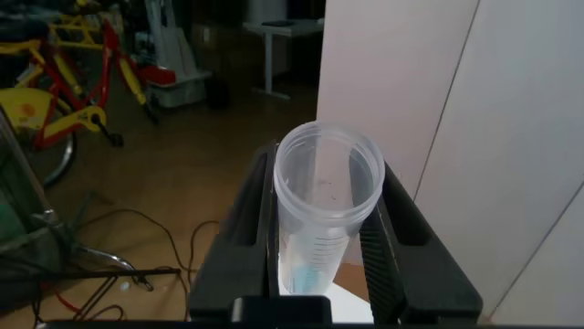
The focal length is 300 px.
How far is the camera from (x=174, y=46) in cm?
260.6

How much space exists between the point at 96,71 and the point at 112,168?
111.9cm

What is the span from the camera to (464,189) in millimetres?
999

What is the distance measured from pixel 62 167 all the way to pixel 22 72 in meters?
0.654

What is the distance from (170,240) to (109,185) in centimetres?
69.0

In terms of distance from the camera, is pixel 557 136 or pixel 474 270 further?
pixel 474 270

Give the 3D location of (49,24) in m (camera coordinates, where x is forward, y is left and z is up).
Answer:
(1.959, 1.591, 0.933)

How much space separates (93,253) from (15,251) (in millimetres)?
258

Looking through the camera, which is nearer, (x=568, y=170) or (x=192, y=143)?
(x=568, y=170)

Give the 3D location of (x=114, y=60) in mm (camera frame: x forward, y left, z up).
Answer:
(2125, 1252, 745)

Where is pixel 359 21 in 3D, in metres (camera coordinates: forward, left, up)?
(0.838, -0.206, 0.405)

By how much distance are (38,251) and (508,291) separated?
71.02 inches

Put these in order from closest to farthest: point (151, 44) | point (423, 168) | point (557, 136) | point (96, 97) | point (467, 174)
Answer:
1. point (557, 136)
2. point (467, 174)
3. point (423, 168)
4. point (96, 97)
5. point (151, 44)

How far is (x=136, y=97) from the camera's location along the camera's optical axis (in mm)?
2203

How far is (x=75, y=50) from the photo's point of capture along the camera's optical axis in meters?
2.374

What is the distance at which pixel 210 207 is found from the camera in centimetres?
174.4

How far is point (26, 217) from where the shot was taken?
119.5 centimetres

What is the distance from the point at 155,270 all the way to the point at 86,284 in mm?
336

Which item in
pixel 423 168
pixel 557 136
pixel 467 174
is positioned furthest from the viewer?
pixel 423 168

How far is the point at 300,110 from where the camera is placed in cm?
289.7

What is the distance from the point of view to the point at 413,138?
3.286 ft

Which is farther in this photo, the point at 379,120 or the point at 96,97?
the point at 96,97

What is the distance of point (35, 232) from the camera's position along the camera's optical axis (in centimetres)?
117.1
